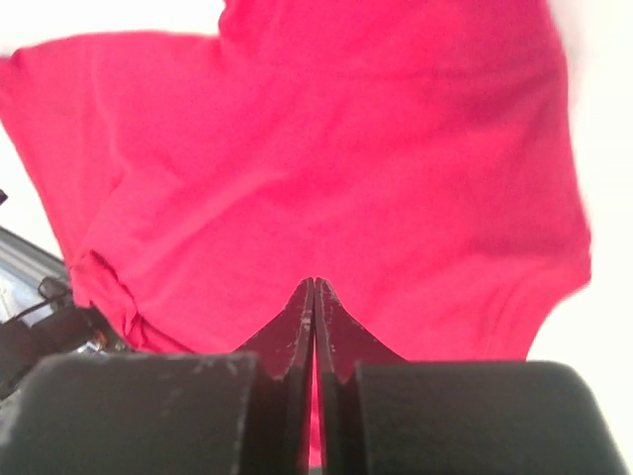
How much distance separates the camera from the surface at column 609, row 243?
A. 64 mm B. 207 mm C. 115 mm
B. 207 mm

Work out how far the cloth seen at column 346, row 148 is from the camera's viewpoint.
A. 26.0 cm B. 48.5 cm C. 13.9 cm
A. 26.0 cm

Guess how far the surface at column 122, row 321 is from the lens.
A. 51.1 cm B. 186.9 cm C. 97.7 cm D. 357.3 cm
A. 51.1 cm

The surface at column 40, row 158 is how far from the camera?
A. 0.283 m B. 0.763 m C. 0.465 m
C. 0.465 m

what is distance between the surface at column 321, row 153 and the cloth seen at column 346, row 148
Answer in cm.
2.0 cm.

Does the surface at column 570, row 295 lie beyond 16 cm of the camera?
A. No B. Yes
B. Yes

